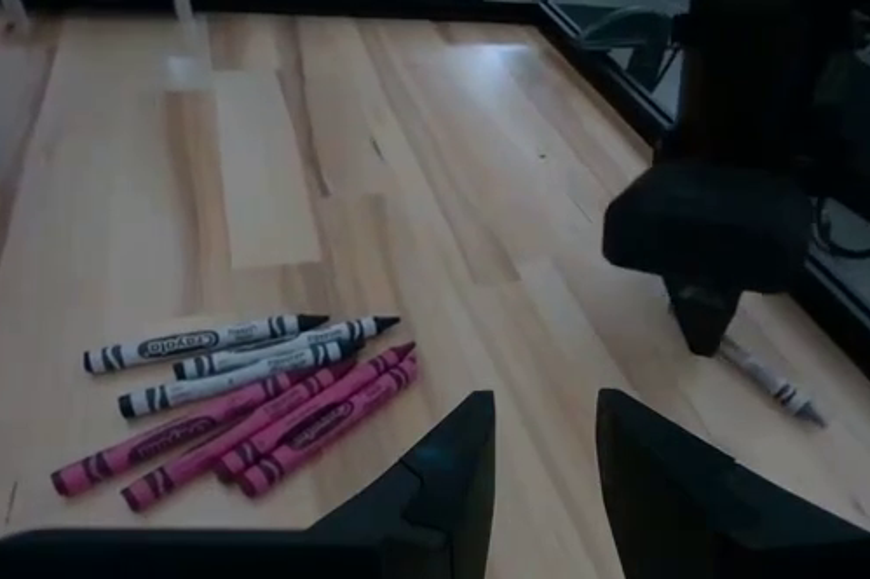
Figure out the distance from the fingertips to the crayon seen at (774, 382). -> About 20.9 cm.
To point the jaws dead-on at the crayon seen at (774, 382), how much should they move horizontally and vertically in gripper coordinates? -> Right 12.7 cm; down 7.1 cm.
